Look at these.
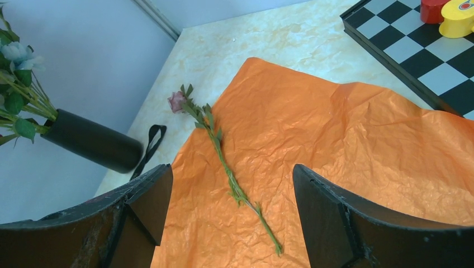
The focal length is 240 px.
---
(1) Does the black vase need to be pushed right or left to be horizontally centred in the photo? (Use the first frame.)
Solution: right
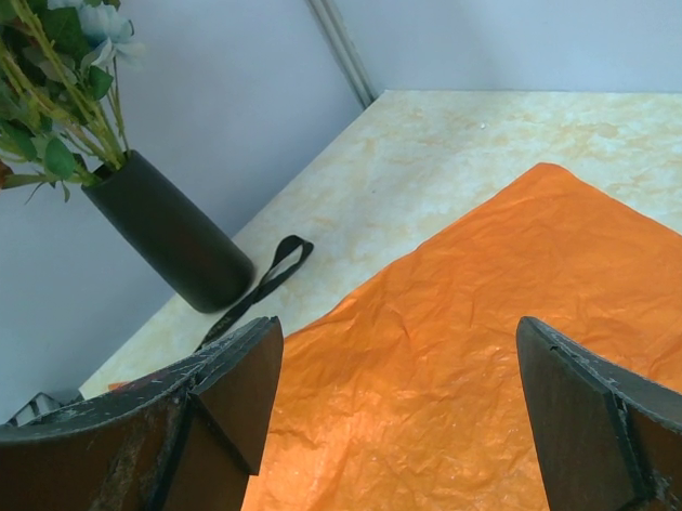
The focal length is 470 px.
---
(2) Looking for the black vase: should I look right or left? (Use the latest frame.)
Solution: left
